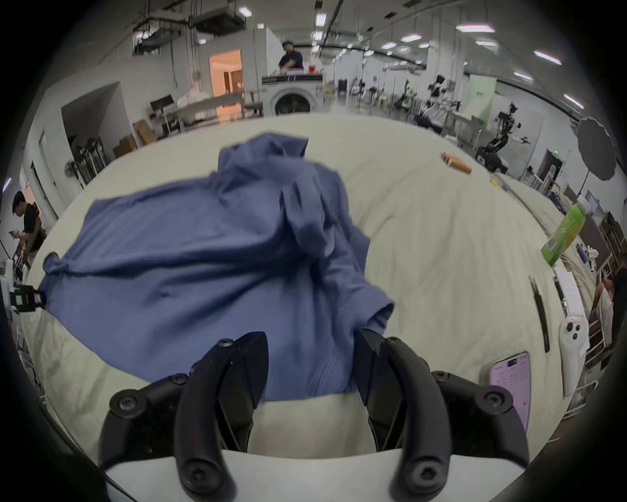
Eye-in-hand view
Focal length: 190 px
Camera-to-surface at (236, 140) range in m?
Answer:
About 0.430 m
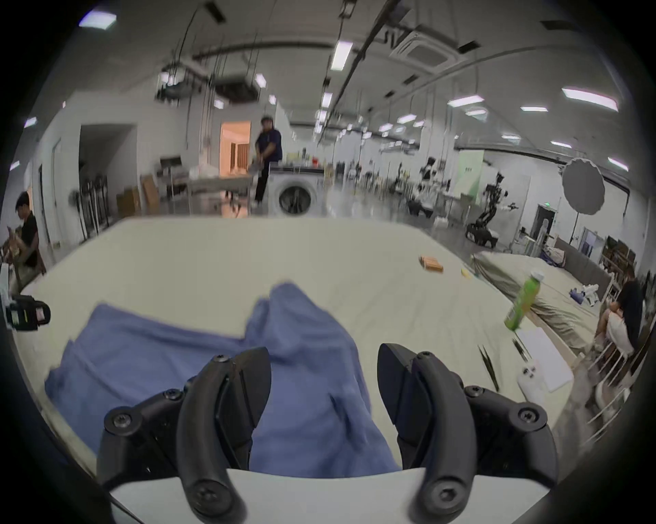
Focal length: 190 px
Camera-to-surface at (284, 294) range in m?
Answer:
About 0.418 m
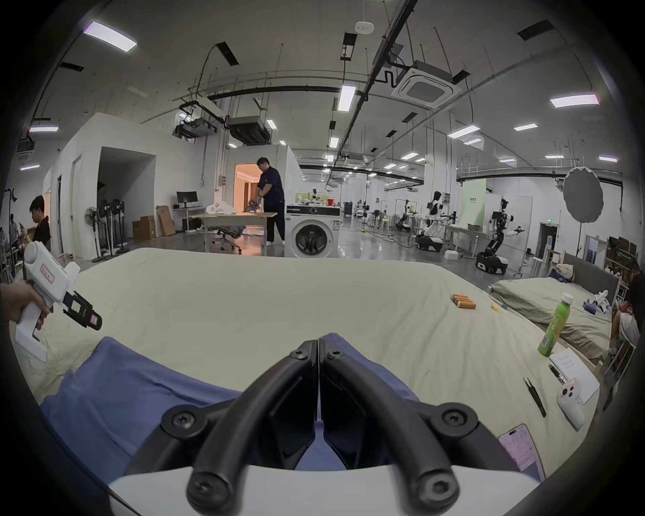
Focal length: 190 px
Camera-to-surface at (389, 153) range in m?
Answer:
About 7.376 m
